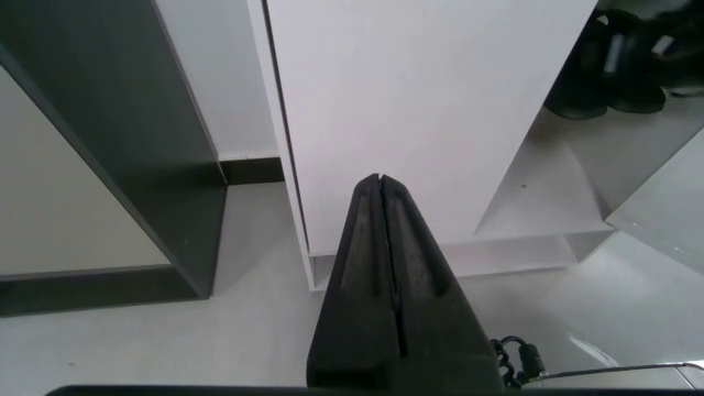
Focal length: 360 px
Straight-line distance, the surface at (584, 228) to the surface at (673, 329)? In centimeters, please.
28.2 cm
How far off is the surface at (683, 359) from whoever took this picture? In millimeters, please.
That's 616 mm.
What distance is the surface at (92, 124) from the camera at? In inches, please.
Approximately 14.3 in.
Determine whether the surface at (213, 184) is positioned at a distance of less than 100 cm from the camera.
yes
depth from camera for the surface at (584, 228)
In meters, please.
0.583 m from the camera.
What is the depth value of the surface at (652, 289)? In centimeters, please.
That's 68.7 cm.
